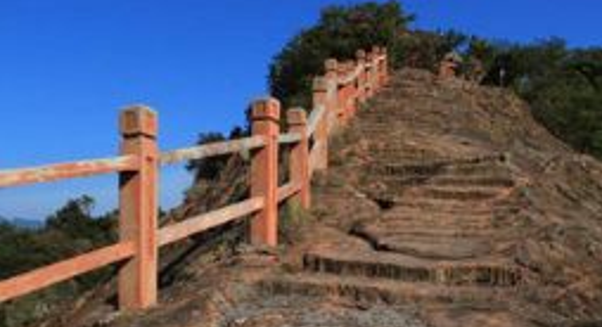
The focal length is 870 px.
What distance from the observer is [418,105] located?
55.0 ft

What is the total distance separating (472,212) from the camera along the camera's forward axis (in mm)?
7917

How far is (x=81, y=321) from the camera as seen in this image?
541 centimetres

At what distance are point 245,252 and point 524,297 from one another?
2.17 m

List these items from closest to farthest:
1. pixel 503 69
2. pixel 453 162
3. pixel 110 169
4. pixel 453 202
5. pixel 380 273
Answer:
pixel 110 169
pixel 380 273
pixel 453 202
pixel 453 162
pixel 503 69

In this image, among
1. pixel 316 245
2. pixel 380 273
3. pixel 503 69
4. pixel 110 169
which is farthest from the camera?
pixel 503 69

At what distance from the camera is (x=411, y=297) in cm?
513

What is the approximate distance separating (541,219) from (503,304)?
2.51m

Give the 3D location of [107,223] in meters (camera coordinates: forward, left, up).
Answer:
(42.26, 9.40, -2.95)

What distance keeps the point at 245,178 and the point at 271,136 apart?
10.7ft

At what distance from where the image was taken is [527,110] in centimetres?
2471

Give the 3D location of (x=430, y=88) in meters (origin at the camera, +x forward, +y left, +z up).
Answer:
(20.38, -3.00, 1.72)

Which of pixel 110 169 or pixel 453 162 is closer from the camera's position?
pixel 110 169

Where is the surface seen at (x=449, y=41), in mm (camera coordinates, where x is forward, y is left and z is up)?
(35240, -5934, 4875)

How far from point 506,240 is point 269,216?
1.83 m

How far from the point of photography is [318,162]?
999 centimetres

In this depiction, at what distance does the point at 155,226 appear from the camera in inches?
208

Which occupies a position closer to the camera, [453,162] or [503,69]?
[453,162]

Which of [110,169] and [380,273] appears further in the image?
[380,273]

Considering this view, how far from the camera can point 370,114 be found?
595 inches

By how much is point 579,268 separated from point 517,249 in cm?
43

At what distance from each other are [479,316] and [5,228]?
4229 cm

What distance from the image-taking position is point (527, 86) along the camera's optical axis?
36.2 m
